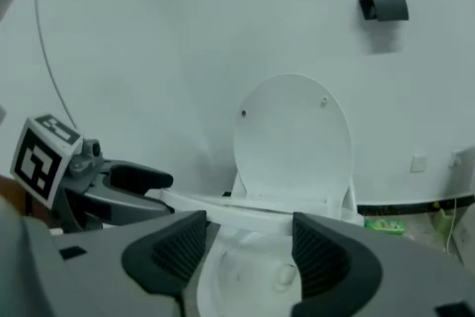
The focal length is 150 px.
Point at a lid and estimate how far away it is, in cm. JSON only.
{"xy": [290, 136], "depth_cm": 43.0}
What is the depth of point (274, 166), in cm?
47.1
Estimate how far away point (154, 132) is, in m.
0.73
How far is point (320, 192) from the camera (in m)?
0.41
